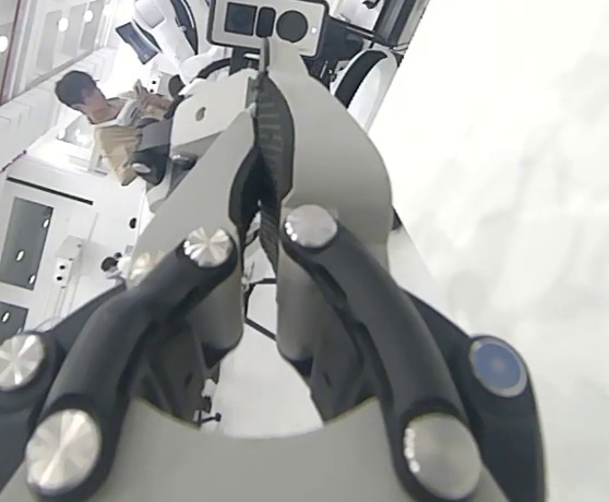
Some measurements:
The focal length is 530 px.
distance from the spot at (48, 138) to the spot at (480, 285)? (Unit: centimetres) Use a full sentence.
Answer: A straight line from the spot at (48, 138) to the spot at (480, 285) would be 635 cm long.
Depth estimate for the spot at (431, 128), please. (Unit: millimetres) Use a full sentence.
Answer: From where the picture was taken, the spot at (431, 128) is about 466 mm away.
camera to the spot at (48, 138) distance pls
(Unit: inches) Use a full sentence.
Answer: Relative to the camera, the spot at (48, 138) sits at a depth of 222 in.
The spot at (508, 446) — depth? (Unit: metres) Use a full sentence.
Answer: Looking through the camera, the spot at (508, 446) is about 0.07 m away.
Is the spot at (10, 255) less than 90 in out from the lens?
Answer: no
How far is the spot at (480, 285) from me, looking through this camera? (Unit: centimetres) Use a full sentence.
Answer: The spot at (480, 285) has a depth from the camera of 35 cm.
